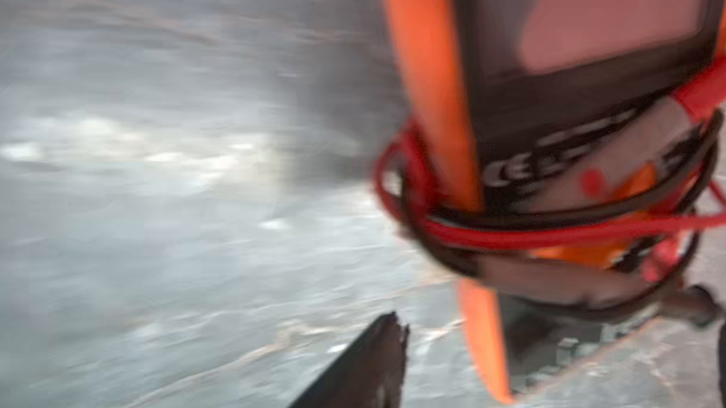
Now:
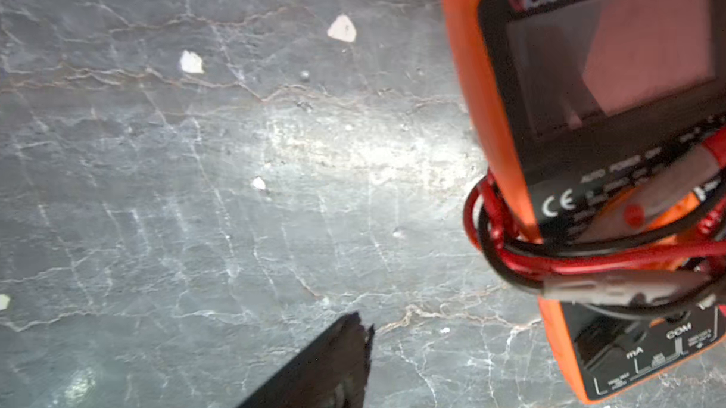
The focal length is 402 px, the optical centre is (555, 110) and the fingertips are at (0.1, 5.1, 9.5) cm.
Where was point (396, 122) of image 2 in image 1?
[277, 66]
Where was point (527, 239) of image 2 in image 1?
[467, 211]
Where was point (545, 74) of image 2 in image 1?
out of view
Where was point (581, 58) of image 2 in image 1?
out of view
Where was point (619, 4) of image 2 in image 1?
out of view
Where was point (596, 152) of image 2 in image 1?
[559, 107]
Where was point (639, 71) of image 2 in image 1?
[620, 11]
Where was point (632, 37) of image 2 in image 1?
out of view
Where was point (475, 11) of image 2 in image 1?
out of view
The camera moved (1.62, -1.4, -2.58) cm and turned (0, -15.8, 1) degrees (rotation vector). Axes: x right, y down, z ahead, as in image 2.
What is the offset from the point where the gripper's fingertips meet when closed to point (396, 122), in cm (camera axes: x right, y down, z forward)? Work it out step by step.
Same point in image 1: (277, 66)
Lens distortion: small
Without the rotation = (277, 66) rotated by (0, 15.8, -1) degrees = (417, 75)
Disparity in y = 75 − 122 = -47 px
Pixels from centre = 75 − 110 = -35 px
Depth = (focal length × move down − pixels from centre × move ahead) / disparity = (402 × (-1.4) − (-35) × (-2.58)) / (-47) = (-562.8 − 90.3) / (-47) = -653.1 / (-47) = 13.9 cm
Right of the camera = (x − centre x) × depth / focal length = (396 − 555) × 13.9 / 402 = -5.5 cm
Down from the camera = (y − centre y) × depth / focal length = (122 − 110) × 13.9 / 402 = 0.4 cm
Offset = (right, down, depth) − fingertips = (-5.5, 0.4, 13.9) − (0.1, 5.1, 9.5) = (-5.6, -4.7, 4.4) cm
Between the fingers? no
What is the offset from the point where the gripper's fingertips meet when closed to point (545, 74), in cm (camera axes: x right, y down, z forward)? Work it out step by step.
Same point in image 1: out of view, so can't triangulate
Estimated depth ≈ 10.2 cm
Right of the camera = (x − centre x) × depth / focal length = (545 − 555) × 10.2 / 402 = -0.3 cm
Down from the camera = (y − centre y) × depth / focal length = (74 − 110) × 10.2 / 402 = -0.9 cm
Offset = (right, down, depth) − fingertips = (-0.3, -0.9, 10.2) − (0.1, 5.1, 9.5) = (-0.4, -6.0, 0.7) cm
Between the fingers? no
